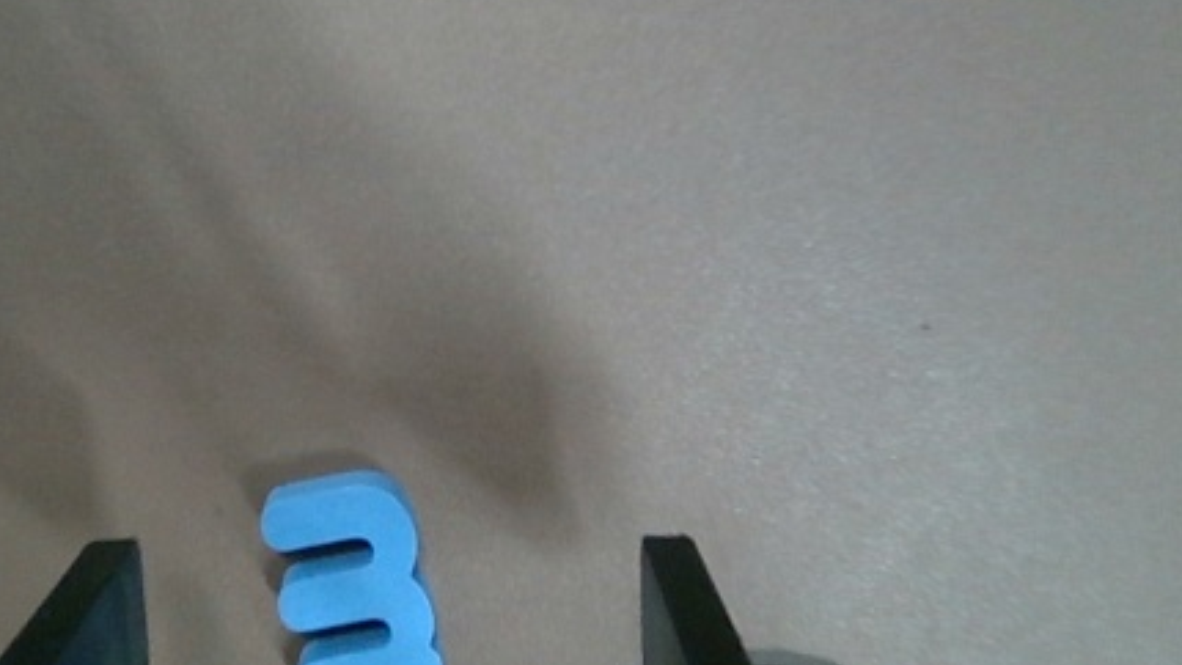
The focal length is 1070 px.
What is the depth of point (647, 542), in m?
0.15
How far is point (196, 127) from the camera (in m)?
0.17
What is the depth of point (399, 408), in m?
0.18
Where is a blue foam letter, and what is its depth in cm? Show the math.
Pixel: (350, 589)
Opposite edges: (279, 605), (422, 574)
Apparent size = √((422 − 279)² + (605 − 574)²) = 146 px
True size ≈ 2.4 cm
Distance from the camera = focal length × true size ÷ apparent size = 1070 × 2.4 ÷ 146 = 17.6 cm
